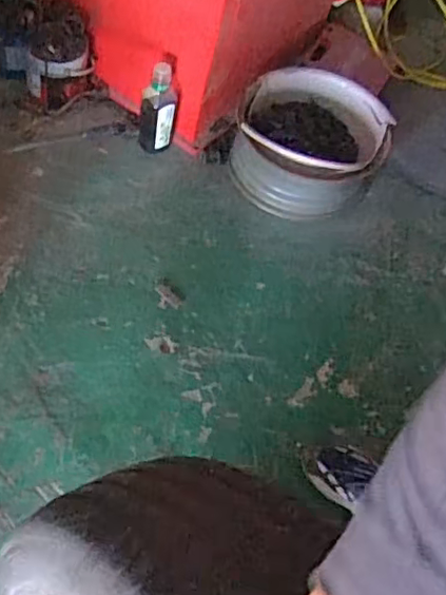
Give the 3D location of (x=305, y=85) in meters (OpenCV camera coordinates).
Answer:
(0.198, -0.524, 1.536)

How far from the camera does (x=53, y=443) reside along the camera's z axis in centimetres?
113.1

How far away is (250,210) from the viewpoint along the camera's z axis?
1.482 m

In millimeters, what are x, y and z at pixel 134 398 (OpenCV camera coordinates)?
(-173, 189, 1197)

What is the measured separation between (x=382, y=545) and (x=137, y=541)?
0.238 meters

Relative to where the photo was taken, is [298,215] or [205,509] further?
[298,215]

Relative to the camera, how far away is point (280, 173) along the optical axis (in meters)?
1.433

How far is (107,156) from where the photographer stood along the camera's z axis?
1.477 metres

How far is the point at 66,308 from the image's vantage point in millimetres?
1272

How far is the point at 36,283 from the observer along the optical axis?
4.237ft

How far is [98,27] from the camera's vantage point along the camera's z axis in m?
1.438

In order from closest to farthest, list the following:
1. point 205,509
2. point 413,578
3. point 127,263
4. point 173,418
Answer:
point 413,578, point 205,509, point 173,418, point 127,263

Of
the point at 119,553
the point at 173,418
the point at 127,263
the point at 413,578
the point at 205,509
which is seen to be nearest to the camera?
the point at 413,578

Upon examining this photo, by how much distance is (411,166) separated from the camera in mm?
1635

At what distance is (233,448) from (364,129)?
0.826 m

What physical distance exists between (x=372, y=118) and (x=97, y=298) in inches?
31.22

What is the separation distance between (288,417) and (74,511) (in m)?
0.698

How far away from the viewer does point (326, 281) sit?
1.420 m

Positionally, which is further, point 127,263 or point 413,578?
point 127,263

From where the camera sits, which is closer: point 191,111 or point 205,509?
point 205,509

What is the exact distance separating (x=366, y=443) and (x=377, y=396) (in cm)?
11.4

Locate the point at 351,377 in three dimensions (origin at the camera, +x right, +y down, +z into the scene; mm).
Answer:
(249, 154, 1327)

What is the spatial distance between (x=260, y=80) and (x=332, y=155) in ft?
0.904
